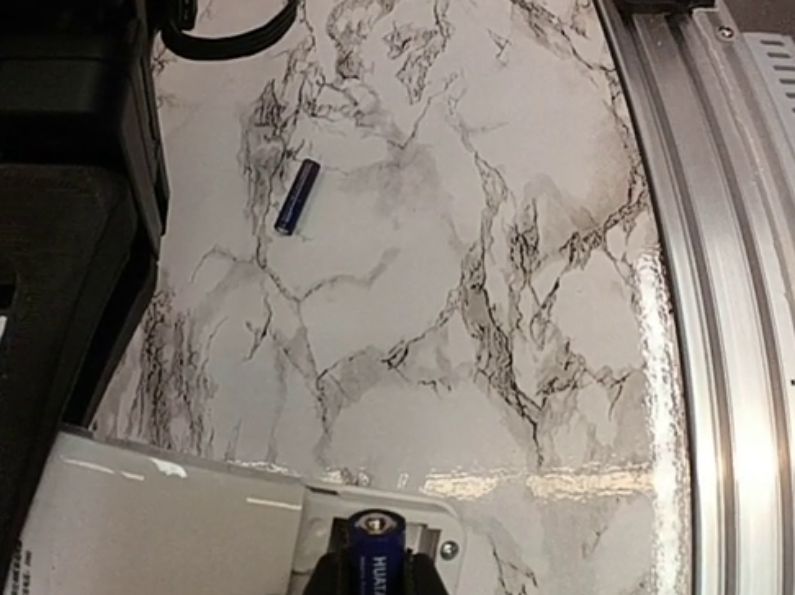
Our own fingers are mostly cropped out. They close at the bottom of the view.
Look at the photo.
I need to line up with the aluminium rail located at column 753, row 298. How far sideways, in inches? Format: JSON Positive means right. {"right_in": 7.0}
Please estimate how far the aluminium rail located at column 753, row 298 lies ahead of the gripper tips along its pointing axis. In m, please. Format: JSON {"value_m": 0.133}
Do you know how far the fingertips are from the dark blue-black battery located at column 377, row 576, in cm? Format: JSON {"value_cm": 1.2}
